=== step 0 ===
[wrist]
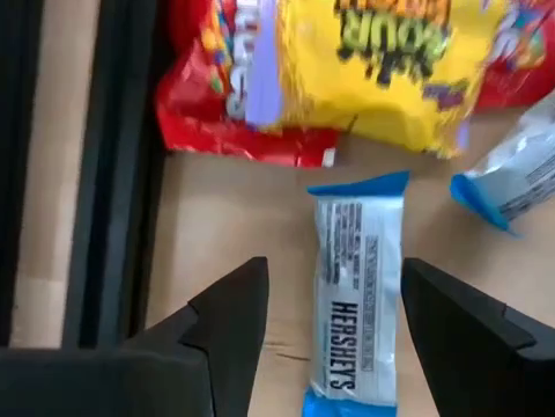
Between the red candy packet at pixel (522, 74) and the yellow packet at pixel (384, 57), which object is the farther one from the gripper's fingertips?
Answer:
The red candy packet.
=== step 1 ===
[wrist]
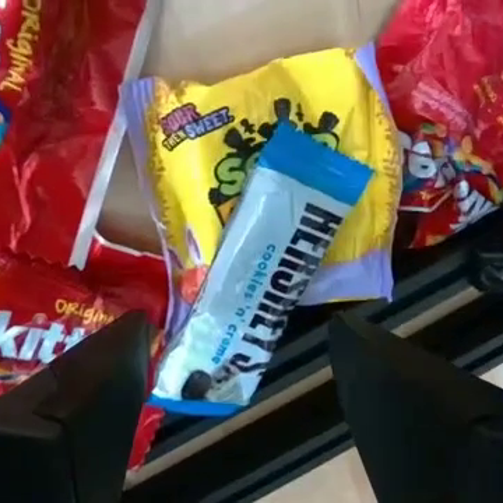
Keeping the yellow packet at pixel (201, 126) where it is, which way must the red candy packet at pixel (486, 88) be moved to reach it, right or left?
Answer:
Left.
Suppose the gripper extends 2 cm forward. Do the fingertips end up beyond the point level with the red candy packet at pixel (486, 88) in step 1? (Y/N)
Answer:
N.
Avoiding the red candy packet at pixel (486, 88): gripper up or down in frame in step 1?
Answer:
Down.
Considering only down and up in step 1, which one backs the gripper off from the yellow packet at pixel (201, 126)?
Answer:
Down.
